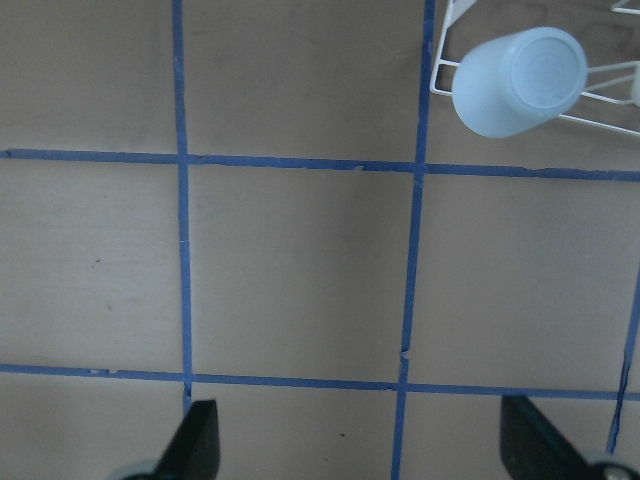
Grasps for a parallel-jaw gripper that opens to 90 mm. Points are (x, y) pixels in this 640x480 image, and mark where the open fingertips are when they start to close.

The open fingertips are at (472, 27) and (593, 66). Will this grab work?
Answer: Yes

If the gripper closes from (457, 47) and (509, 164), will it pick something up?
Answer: No

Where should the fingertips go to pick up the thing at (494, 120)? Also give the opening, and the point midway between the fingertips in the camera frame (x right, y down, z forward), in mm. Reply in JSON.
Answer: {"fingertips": [[502, 21], [528, 142]], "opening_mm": 84, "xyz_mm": [133, -108, 320]}

